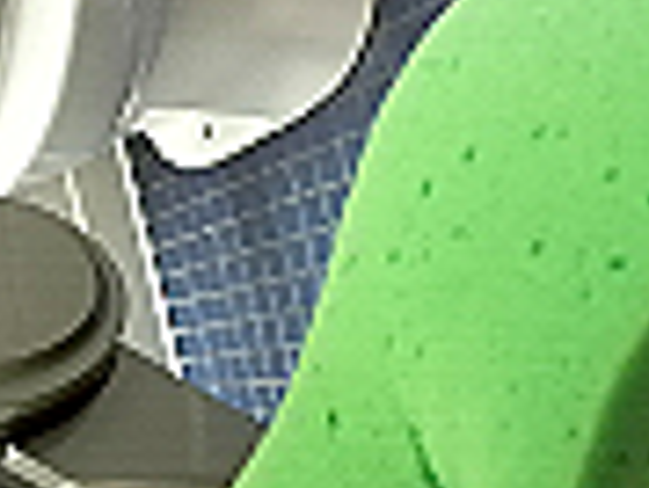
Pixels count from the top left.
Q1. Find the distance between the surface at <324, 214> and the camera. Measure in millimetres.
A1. Around 899 millimetres.

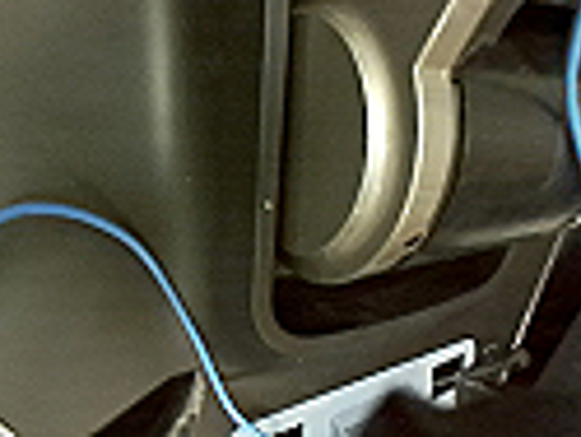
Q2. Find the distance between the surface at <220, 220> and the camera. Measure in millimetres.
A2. Around 190 millimetres.

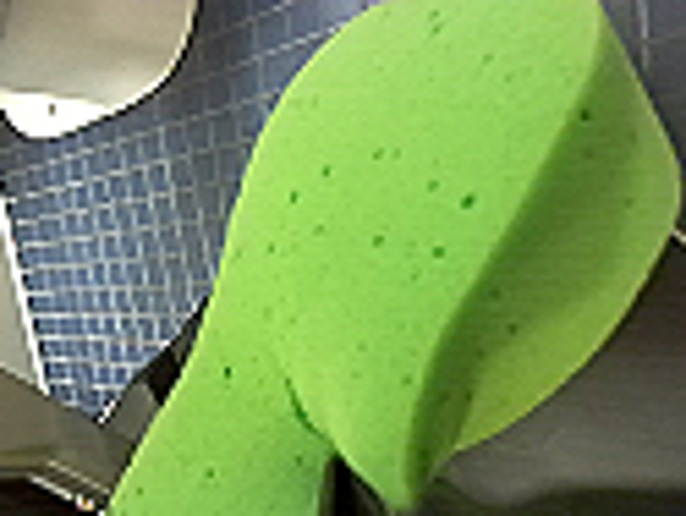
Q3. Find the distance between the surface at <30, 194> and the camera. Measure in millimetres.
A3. Around 952 millimetres.

